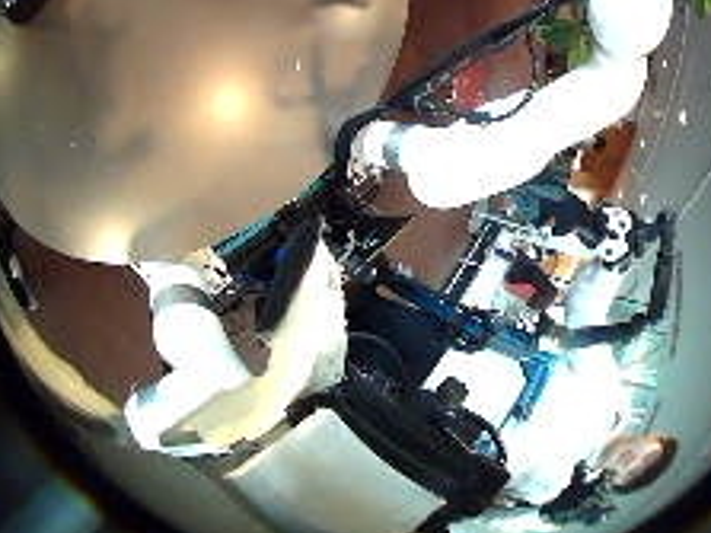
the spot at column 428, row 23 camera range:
1.038 m.
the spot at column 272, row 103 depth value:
0.290 m.
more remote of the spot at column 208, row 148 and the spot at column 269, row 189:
The spot at column 269, row 189.
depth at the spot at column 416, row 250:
2.408 m.
